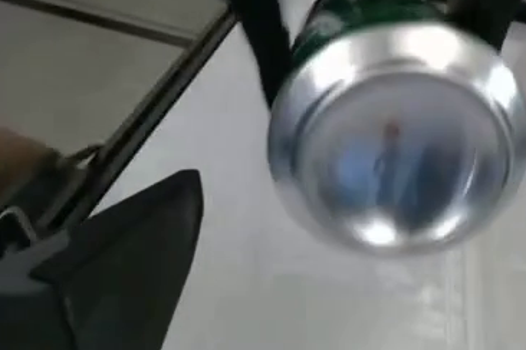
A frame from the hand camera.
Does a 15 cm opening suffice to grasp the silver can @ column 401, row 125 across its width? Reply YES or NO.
YES

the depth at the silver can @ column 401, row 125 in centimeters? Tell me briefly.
It's 11 cm away.

